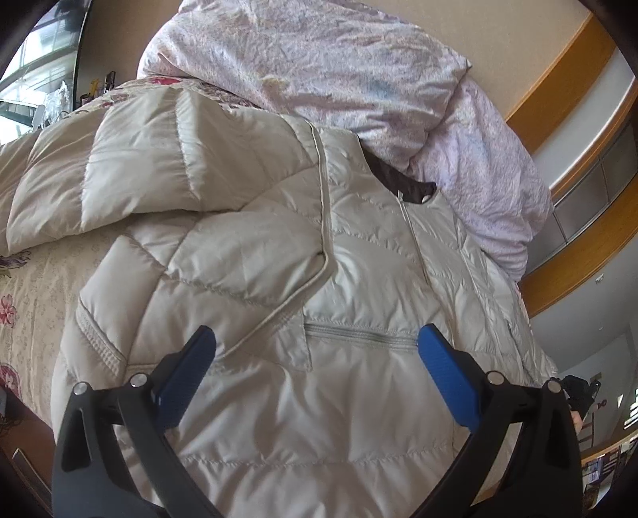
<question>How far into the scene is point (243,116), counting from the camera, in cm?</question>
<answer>27.0 cm</answer>
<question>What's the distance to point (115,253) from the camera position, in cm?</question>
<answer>11.3 cm</answer>
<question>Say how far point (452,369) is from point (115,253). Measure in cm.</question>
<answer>18.6 cm</answer>
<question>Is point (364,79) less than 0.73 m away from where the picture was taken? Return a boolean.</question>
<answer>true</answer>
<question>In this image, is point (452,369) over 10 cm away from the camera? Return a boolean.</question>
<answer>false</answer>
